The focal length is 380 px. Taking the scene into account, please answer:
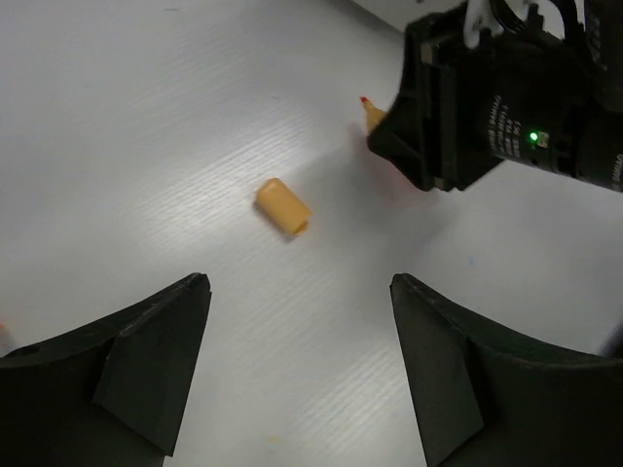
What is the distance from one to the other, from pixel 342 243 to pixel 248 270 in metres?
0.075

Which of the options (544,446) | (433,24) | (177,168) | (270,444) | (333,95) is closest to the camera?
(544,446)

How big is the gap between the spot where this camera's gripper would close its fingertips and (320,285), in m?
0.136

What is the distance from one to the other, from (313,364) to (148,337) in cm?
18.9

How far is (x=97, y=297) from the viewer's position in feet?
0.789

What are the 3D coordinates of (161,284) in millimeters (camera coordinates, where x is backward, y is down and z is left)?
(-253, 30, 102)

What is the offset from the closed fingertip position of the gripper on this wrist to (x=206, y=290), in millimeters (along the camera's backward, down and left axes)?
(-1, 4, 37)

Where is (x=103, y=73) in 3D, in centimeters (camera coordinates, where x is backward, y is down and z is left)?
(-27.3, -12.0, 15.2)

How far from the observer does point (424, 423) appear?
0.355ft

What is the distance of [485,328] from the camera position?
0.292 feet

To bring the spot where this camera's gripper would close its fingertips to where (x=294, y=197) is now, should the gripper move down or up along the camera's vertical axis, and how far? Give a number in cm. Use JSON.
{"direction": "up", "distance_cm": 4.7}

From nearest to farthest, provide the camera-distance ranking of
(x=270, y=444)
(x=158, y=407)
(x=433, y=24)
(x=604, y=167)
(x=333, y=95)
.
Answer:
1. (x=158, y=407)
2. (x=604, y=167)
3. (x=433, y=24)
4. (x=270, y=444)
5. (x=333, y=95)

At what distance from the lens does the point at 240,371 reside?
25.5 cm

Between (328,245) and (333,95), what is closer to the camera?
(328,245)

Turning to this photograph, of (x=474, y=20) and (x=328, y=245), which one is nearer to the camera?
(x=474, y=20)

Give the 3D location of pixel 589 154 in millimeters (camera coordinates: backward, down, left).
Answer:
(-161, -36, -118)

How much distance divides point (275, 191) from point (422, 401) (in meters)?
0.191

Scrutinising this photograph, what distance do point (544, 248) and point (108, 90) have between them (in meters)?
0.391

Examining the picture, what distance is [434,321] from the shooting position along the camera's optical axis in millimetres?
98

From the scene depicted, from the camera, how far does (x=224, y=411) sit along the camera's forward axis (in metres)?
0.247

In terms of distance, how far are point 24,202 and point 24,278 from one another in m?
0.049

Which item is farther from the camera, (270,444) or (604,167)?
(270,444)

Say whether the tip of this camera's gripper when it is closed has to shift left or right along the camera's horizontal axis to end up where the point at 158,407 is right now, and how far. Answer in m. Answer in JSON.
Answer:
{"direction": "left", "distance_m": 0.037}

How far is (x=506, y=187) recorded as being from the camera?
0.357 metres

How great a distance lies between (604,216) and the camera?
38.6 centimetres

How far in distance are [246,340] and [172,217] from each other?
0.099 meters

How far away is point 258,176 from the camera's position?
289 millimetres
